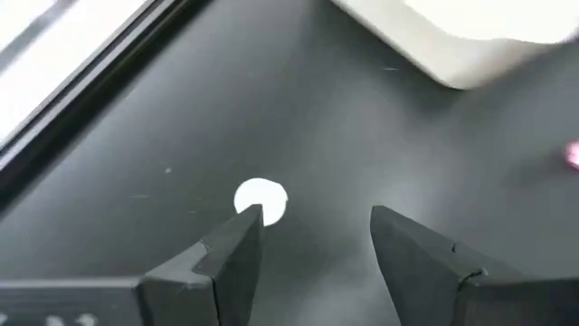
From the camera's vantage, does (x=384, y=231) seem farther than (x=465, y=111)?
No

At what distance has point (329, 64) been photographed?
0.247 meters

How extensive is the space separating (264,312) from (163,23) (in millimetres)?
250

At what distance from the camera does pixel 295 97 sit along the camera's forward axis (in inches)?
9.55

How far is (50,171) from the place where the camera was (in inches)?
9.24

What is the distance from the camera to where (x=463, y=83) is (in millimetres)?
228

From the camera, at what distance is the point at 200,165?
233mm

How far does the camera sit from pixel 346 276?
21.6 cm

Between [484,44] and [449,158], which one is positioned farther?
[449,158]

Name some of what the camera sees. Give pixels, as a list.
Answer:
- white cap [262,199]

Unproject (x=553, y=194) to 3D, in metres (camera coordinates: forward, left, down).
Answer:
(0.226, -0.203, 0.022)

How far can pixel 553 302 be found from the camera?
0.133ft

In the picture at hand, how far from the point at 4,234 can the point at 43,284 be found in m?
0.275

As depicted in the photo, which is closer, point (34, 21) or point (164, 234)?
point (164, 234)

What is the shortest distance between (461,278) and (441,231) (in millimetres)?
183

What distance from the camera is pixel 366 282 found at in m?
0.215

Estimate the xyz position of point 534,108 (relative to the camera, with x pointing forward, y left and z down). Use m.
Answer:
(0.239, -0.199, -0.048)

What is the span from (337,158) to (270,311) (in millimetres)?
125
